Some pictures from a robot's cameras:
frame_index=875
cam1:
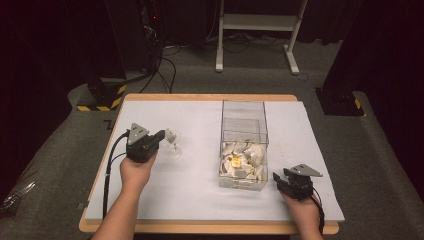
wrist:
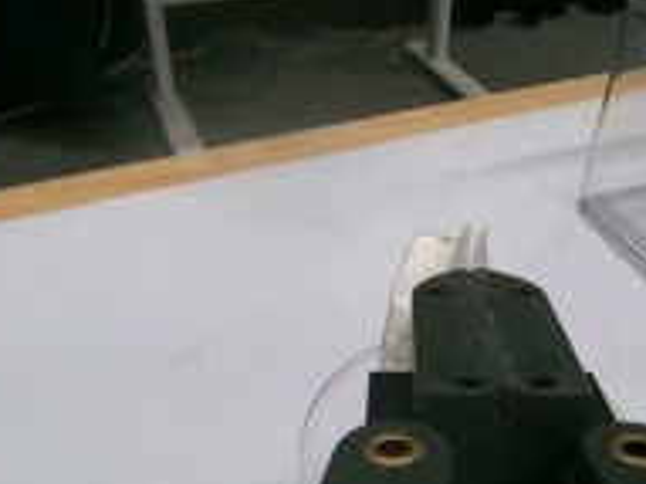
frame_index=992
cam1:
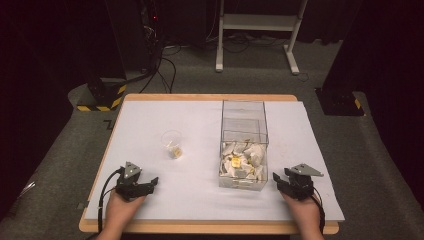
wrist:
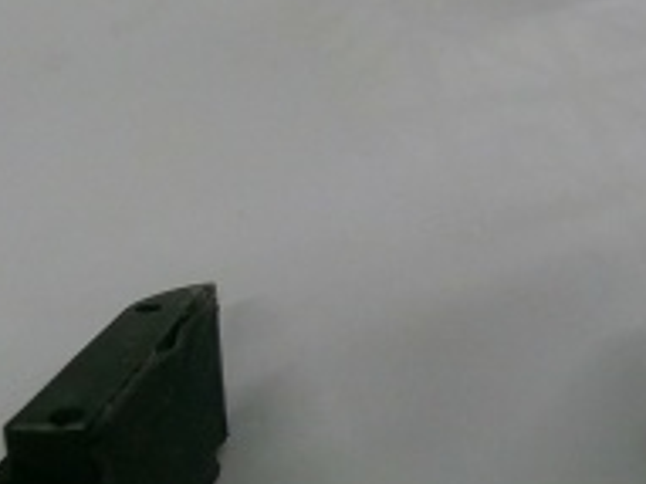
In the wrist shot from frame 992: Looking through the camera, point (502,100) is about 5.7 inches away.
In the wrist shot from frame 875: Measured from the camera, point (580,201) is 14.6 inches away.
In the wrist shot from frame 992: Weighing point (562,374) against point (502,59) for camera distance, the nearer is point (562,374).
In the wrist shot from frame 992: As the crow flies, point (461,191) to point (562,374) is 1.5 inches.
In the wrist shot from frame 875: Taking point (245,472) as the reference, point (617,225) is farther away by 3.4 inches.
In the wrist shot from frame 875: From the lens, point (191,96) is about 75.3 inches away.
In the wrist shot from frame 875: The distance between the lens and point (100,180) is 17.0 inches.
